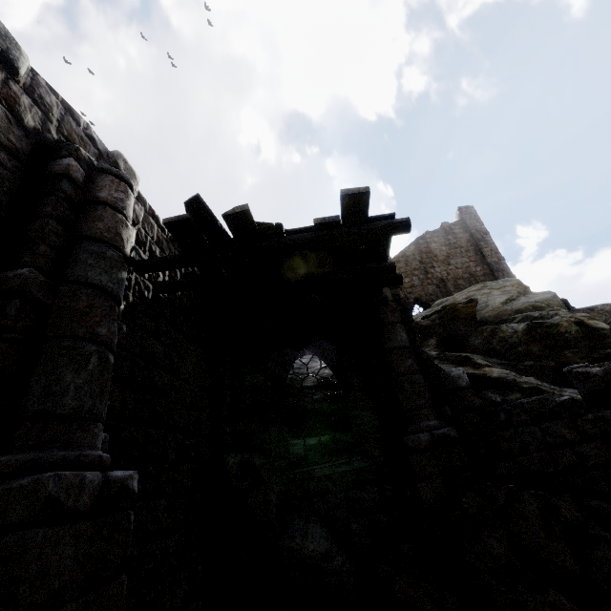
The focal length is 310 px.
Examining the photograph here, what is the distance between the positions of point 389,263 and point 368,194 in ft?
5.48

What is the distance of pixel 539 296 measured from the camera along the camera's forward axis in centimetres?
1500

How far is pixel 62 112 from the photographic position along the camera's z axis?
4.11m

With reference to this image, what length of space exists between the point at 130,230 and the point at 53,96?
1.99m

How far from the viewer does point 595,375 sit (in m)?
6.77

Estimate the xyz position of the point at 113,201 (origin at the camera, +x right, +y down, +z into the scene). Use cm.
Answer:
(-246, -133, 391)

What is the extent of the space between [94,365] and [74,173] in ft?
7.73

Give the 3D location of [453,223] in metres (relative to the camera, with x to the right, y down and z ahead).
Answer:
(12.61, -6.93, 25.95)

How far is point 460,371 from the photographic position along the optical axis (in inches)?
275

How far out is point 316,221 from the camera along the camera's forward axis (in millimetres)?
4293

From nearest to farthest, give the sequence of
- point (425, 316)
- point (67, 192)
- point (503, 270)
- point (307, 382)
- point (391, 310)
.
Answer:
point (67, 192)
point (391, 310)
point (307, 382)
point (425, 316)
point (503, 270)

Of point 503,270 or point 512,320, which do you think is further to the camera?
point 503,270

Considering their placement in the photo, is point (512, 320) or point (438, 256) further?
point (438, 256)

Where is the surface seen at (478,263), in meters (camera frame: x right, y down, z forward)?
(13.59, -3.26, 23.95)

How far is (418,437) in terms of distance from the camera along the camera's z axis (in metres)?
5.84

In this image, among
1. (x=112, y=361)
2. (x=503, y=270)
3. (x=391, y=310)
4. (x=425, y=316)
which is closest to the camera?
(x=112, y=361)

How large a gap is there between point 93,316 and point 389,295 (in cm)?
626

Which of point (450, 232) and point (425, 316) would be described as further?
point (450, 232)

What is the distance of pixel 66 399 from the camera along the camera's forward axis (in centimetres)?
263

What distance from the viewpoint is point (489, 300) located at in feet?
53.2

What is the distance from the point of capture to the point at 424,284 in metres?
23.3

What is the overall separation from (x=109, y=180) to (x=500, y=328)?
1383 cm

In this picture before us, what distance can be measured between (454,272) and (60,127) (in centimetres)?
2464
